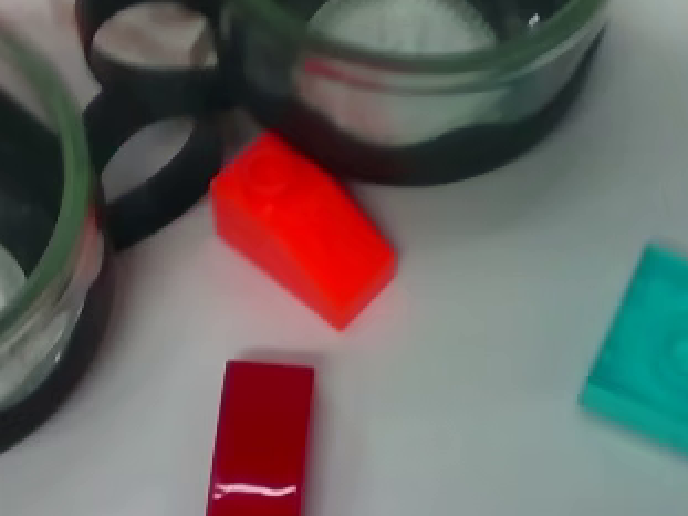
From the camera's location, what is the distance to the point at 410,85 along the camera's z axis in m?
0.220

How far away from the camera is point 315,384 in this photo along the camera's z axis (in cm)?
23.8

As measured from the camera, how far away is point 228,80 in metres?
0.246

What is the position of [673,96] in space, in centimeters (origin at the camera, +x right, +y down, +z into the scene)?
(6.5, -3.2, 26.8)

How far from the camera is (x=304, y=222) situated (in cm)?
23.7

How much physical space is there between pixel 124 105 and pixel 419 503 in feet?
0.285

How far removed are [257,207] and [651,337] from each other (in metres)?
0.073

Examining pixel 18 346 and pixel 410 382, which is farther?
pixel 410 382

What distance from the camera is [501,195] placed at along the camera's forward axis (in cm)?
25.8

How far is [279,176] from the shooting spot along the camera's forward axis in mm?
240

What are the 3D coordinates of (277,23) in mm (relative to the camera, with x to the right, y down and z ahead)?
(-11, -38, 221)

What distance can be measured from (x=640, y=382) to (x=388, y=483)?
4.7cm

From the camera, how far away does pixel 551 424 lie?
0.773 feet

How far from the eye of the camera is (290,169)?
0.241m

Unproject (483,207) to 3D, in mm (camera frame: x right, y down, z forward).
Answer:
(27, -10, 257)

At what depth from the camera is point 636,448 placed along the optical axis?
23.4 cm

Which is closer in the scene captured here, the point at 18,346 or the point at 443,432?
the point at 18,346

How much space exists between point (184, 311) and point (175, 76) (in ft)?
0.137

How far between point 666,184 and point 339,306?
0.235ft

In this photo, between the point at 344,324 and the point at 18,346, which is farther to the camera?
the point at 344,324

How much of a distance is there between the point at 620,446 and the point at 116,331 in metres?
0.092
